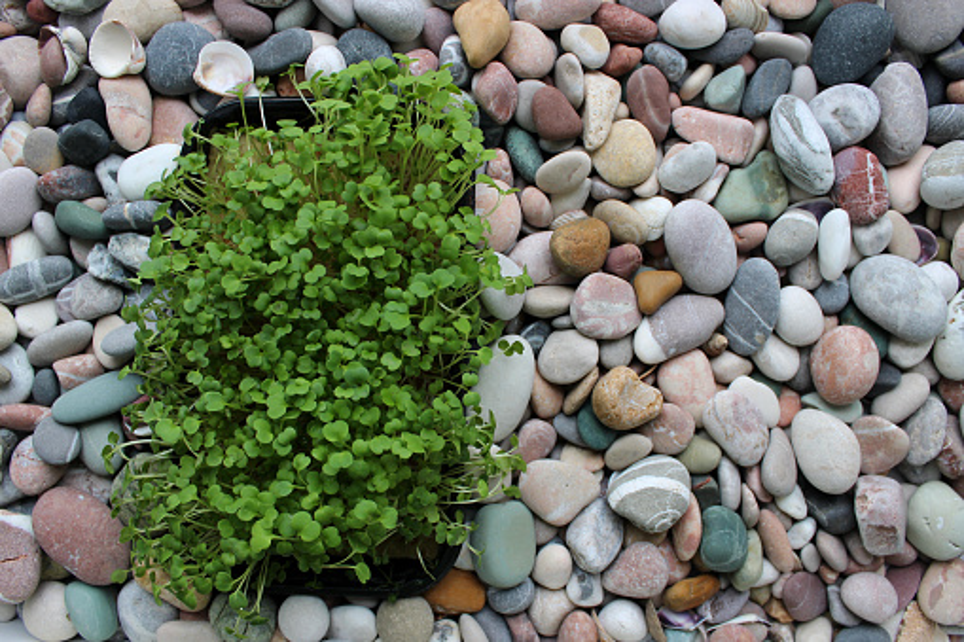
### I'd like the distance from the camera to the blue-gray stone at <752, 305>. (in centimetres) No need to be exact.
33cm

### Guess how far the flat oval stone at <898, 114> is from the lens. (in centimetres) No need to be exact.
34cm

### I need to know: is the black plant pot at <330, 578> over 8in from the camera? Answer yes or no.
yes

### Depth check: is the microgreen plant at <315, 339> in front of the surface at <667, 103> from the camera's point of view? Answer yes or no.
yes

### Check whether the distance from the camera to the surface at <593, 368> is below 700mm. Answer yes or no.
yes

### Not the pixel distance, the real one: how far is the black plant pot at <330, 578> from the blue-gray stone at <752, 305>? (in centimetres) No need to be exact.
18cm

